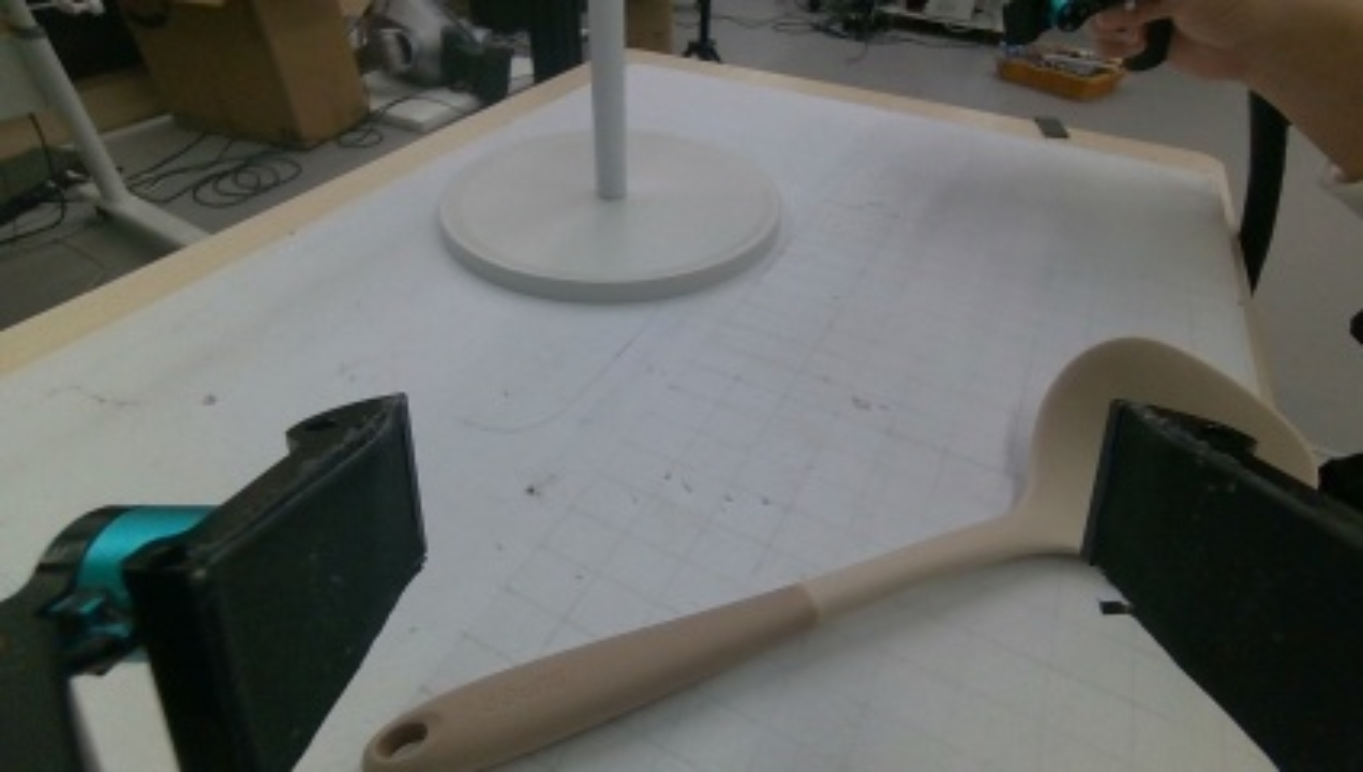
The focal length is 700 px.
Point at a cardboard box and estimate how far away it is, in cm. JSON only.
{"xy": [249, 59], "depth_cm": 186.8}
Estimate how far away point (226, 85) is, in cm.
196.0
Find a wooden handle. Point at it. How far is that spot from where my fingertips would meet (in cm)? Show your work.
Where the fingertips would meet: at (744, 425), depth: about 11.2 cm
Wooden handle: at (509, 715), depth: about 18.6 cm
Ahead = object depth - fingertip depth = 18.6 - 11.2 = 7.4 cm
Right of the fingertips: about -5.6 cm
Down from the fingertips: about 8.2 cm
Total distance = sqrt(ahead^2 + right^2 + down^2) = sqrt(7.4^2 + (-5.6)^2 + 8.2^2) = 12.4 cm
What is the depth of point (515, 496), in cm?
26.3
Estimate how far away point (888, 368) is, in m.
0.331
